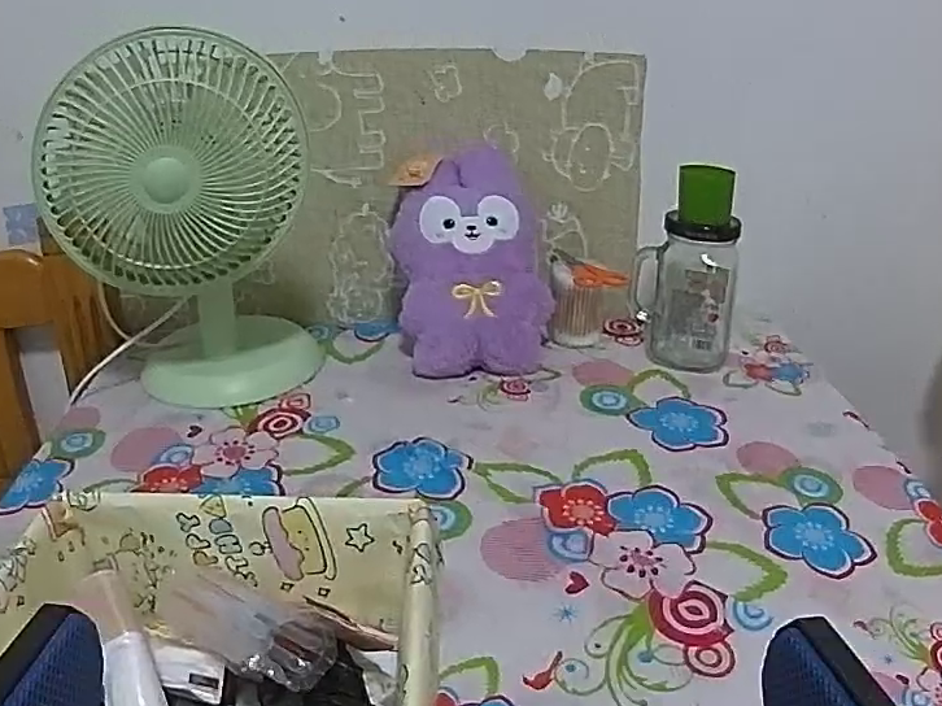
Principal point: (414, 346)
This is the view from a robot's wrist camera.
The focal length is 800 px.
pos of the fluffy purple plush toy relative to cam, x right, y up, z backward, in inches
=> (1.9, 2.9, -27.5)
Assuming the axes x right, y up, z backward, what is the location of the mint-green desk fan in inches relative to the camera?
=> (-7.3, 6.9, -21.3)
